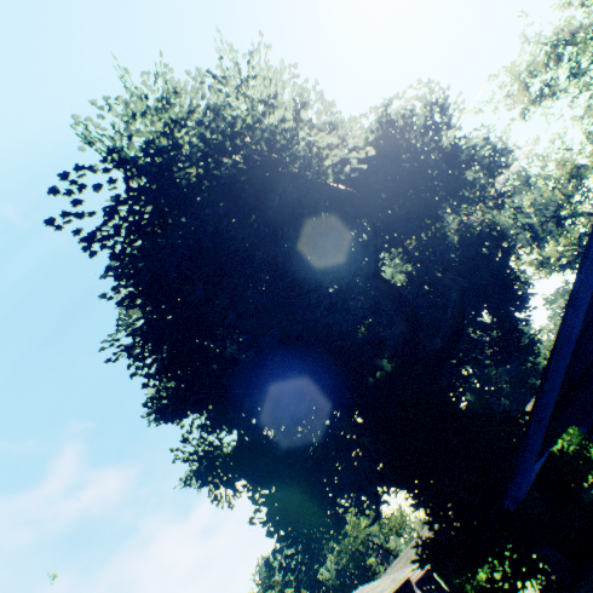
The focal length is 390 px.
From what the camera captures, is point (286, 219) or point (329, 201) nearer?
point (286, 219)

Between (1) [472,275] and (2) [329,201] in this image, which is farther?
(1) [472,275]

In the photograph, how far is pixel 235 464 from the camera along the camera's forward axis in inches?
1002

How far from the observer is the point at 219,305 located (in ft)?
69.9

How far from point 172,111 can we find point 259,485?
19.0 m

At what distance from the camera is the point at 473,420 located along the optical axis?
16.4 metres

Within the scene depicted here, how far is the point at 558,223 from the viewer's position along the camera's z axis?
38.1 metres

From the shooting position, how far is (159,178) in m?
14.1

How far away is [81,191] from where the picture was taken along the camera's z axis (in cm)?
1282

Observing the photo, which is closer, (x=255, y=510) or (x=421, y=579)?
(x=255, y=510)

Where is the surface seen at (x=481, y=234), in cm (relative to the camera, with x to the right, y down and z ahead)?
(1132, -378, 2348)

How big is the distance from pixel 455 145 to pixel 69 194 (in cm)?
1624

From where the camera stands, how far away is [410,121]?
19348 mm

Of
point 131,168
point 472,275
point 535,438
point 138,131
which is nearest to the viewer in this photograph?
point 535,438

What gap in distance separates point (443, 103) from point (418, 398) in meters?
13.8

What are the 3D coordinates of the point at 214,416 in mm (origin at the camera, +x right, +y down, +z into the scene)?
(-4163, 6195, 19724)

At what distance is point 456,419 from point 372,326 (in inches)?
229

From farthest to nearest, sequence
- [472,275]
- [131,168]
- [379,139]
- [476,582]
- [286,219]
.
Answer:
[472,275], [476,582], [379,139], [131,168], [286,219]

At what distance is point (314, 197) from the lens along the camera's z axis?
15.9 m

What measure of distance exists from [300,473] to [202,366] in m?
7.95

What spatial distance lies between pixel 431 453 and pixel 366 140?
47.4ft

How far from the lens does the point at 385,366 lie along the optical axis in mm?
17844

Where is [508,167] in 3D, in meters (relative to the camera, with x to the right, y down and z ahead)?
(9.56, -5.76, 17.33)
